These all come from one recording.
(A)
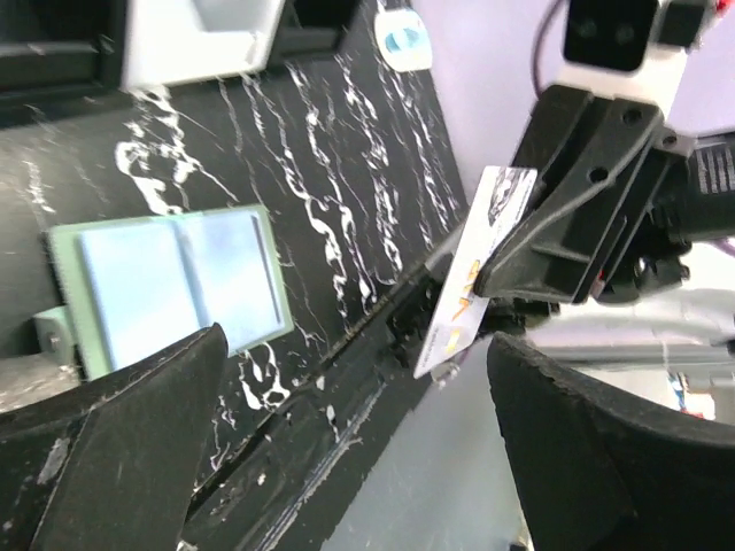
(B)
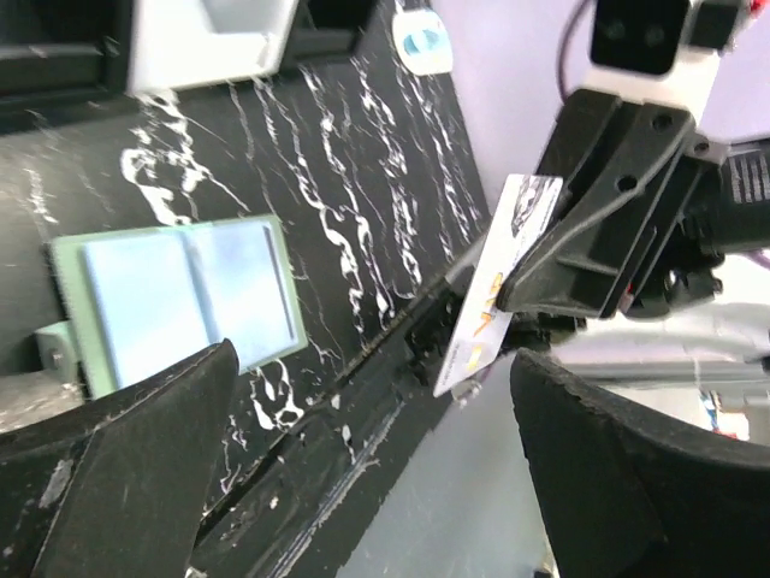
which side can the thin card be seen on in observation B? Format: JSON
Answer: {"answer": "right"}
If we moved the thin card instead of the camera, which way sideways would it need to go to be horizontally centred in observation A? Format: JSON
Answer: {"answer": "left"}
